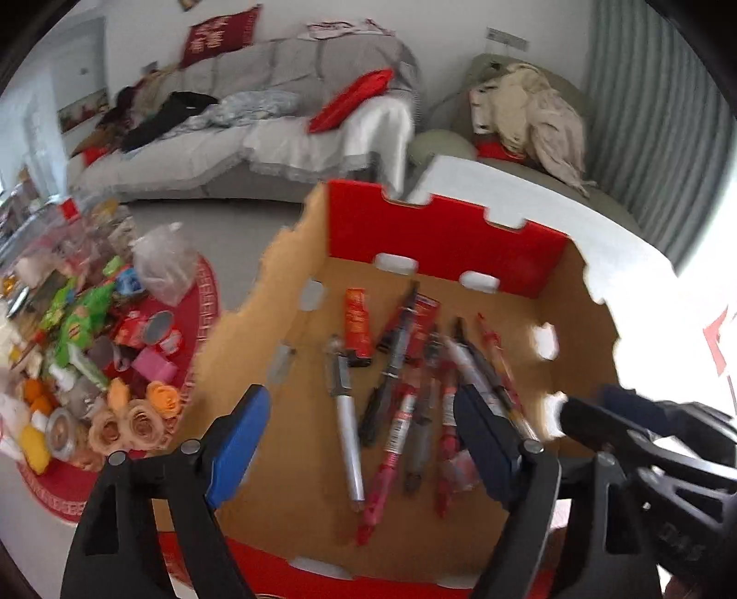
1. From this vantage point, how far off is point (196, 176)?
That's 104.6 cm.
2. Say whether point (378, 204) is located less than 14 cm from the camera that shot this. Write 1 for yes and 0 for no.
0
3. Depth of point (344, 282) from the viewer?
About 26.3 cm.
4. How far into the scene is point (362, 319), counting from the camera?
Maybe 22.4 cm.
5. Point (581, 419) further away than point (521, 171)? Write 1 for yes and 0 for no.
0
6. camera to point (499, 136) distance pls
It's about 92.0 cm away.
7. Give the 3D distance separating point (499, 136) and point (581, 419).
That's roughly 126.3 cm.
